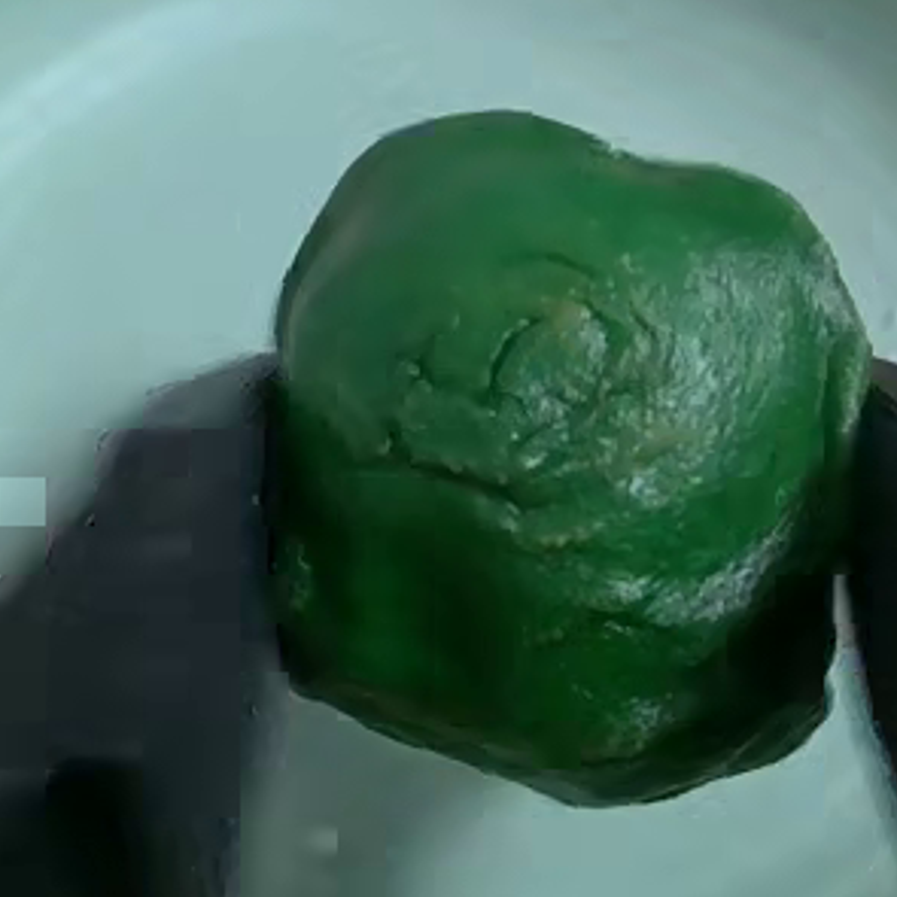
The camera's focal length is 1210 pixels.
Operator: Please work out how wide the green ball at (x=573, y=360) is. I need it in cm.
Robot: Probably around 4 cm.
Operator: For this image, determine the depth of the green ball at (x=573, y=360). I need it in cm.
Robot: The depth is 8 cm.
